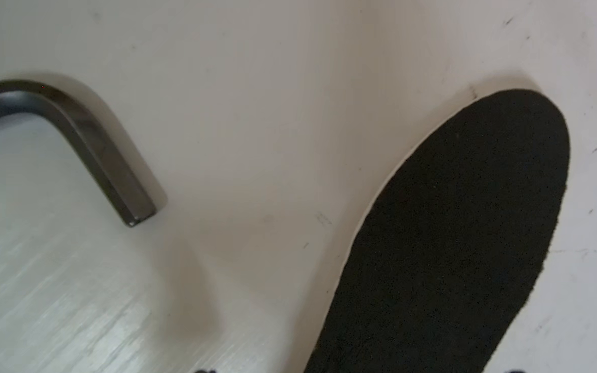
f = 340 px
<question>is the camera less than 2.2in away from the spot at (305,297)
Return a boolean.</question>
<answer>false</answer>
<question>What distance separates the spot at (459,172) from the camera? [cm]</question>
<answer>Maybe 12.3cm.</answer>
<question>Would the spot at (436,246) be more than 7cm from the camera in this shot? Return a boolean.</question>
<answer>true</answer>
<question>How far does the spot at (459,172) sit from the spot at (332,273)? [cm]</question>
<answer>About 6.1cm.</answer>
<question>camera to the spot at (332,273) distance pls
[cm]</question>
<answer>I'd estimate 12.1cm.</answer>
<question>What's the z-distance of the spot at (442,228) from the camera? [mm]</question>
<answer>Its depth is about 123mm.</answer>
